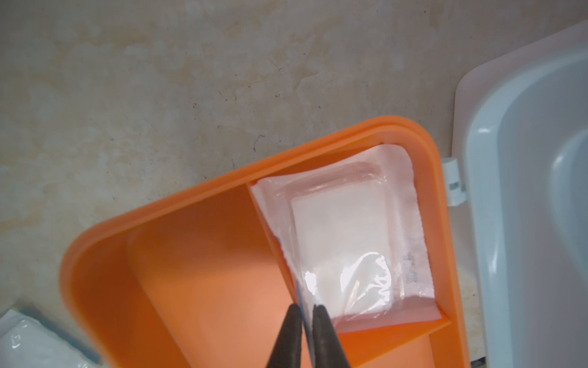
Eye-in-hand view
- which of point (391, 120) and point (168, 87) does the camera see from farther away
= point (168, 87)
- Depth reading at point (174, 100)? Give it in millimeters.
= 177
- What is the Euclidean distance between point (391, 120) and point (317, 105)? Give it in millimeters.
= 124
